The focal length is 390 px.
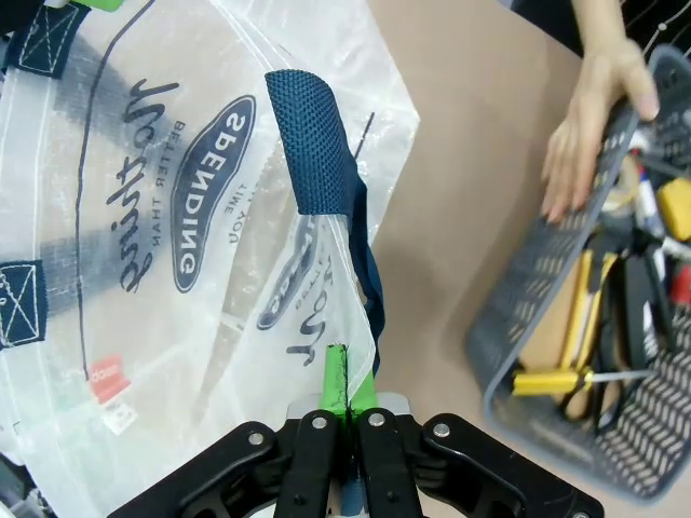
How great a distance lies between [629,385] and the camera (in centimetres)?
30.8

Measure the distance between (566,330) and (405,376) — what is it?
0.160 metres

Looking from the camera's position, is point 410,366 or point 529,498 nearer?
point 529,498

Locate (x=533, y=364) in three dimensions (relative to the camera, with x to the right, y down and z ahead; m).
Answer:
(0.175, 0.090, 0.326)

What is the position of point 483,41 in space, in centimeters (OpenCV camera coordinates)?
(14.4, -23.8, 34.4)

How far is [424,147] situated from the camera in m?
0.350

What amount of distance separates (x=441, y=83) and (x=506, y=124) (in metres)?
0.077

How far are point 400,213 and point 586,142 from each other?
0.583 feet

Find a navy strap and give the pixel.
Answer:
[314,141]

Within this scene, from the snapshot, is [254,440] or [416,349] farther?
[416,349]

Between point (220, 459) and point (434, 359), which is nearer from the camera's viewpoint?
point (220, 459)

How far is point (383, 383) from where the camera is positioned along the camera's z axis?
36.0 centimetres

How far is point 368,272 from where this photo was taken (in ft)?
0.484

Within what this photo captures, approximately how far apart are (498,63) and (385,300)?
27.2cm

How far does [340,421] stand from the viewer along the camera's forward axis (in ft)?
0.360

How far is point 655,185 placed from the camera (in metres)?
0.293

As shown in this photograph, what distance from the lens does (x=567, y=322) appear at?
0.318 metres

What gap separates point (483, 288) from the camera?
13.87 inches
